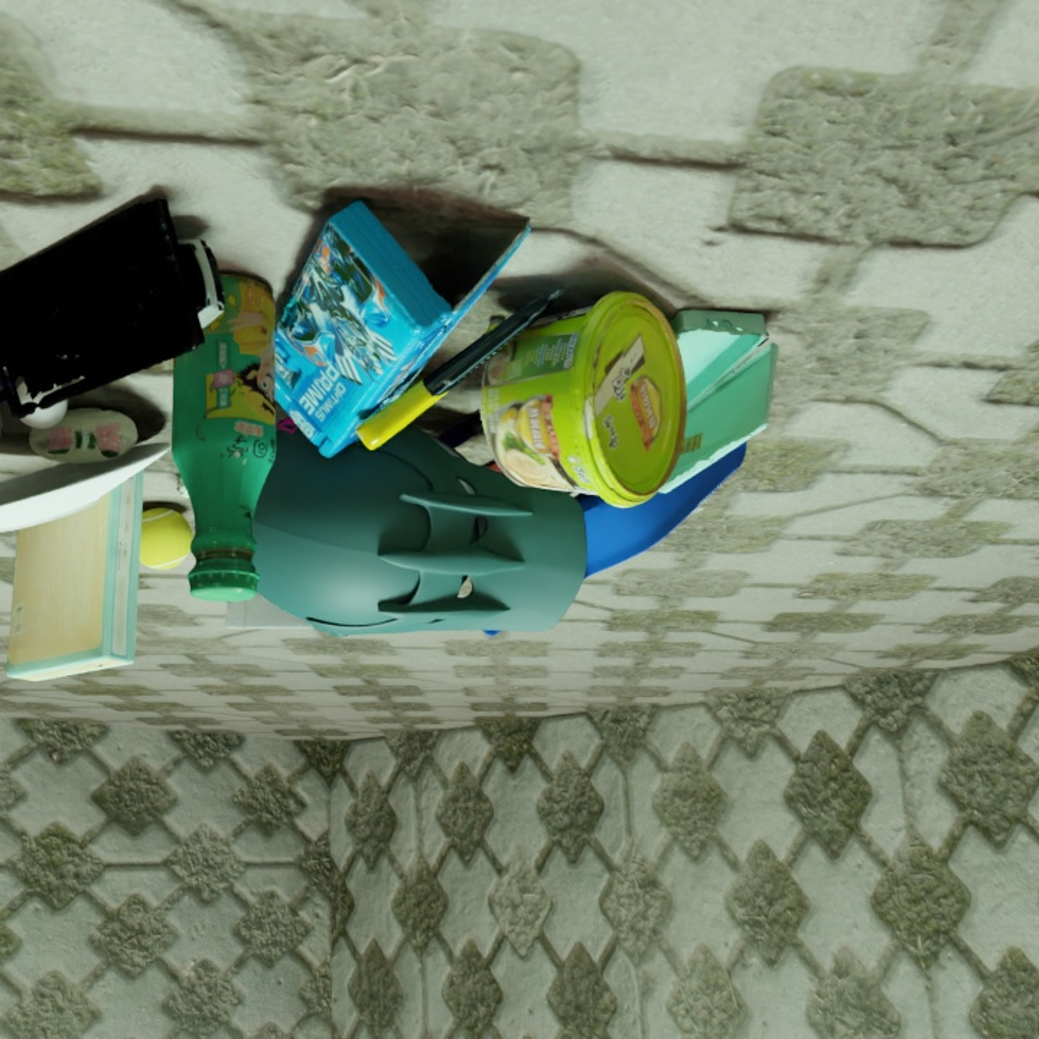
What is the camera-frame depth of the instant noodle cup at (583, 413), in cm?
92.3
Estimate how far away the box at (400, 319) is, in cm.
89.0
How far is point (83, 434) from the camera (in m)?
1.070
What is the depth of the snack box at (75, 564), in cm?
123.7
